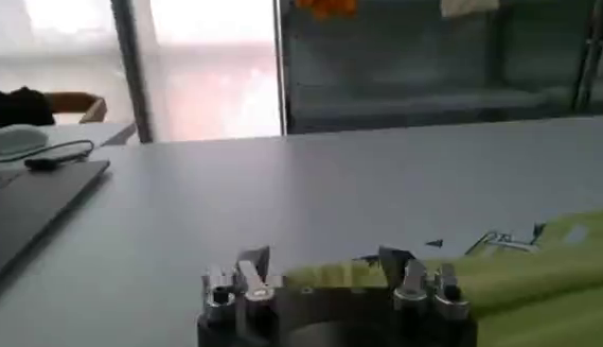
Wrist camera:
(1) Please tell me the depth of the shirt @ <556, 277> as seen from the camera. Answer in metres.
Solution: 0.237 m from the camera.
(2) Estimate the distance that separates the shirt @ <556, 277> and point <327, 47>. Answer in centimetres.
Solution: I get 134.7 cm.
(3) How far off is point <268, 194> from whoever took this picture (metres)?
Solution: Estimated at 0.402 m.
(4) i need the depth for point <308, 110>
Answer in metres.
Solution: Roughly 1.158 m from the viewpoint.
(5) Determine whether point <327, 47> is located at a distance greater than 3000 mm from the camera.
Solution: No
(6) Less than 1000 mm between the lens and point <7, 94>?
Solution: No
